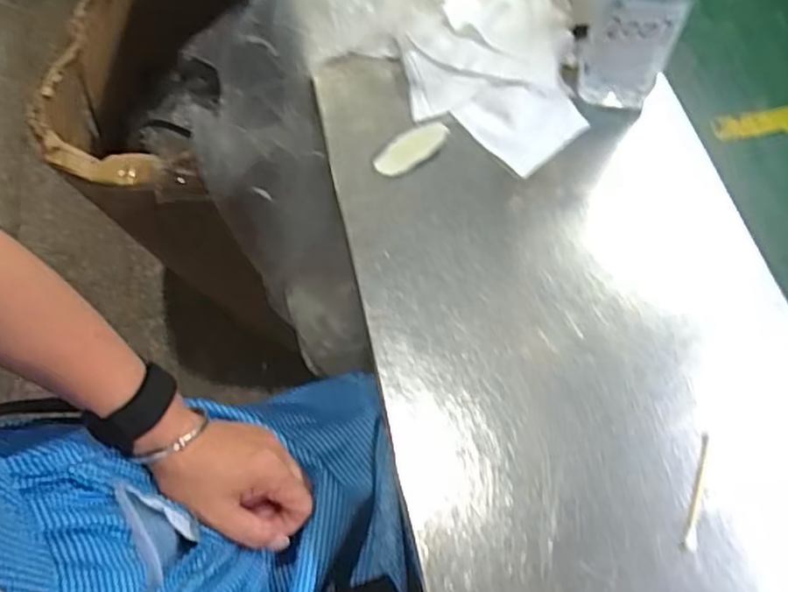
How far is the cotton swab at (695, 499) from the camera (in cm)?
38.6
